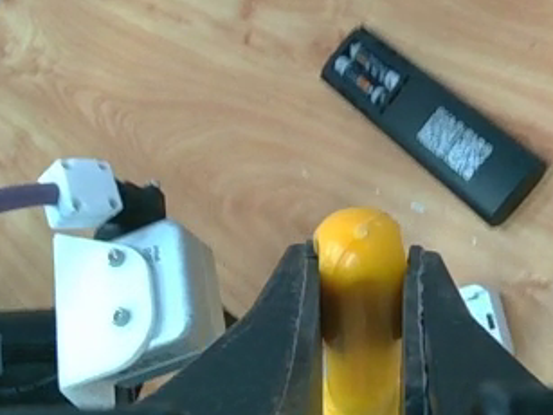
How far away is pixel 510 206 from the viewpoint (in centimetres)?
35.1

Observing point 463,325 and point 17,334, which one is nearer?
point 463,325

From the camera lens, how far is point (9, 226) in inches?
24.08

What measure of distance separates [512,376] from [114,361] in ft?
0.560

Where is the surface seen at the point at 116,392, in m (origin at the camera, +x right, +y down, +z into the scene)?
(-0.049, 0.057, 0.248)

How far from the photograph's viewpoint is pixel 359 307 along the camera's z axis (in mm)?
128

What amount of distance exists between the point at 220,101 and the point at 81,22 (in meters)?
0.198

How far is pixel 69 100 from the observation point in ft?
2.022

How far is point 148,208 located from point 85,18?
0.431m

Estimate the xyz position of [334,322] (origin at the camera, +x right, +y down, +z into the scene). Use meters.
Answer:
(0.010, 0.019, 0.131)

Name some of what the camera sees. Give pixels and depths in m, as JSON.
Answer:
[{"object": "black remote", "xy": [433, 123], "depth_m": 0.382}, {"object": "yellow-handled screwdriver", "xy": [361, 325], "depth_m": 0.130}]

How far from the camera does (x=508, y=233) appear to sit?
0.356 m

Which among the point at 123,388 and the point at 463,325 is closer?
the point at 463,325

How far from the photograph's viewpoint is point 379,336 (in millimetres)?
132

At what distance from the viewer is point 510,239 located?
0.355 metres

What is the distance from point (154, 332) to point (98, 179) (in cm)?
5.1

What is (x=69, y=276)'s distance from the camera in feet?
0.819
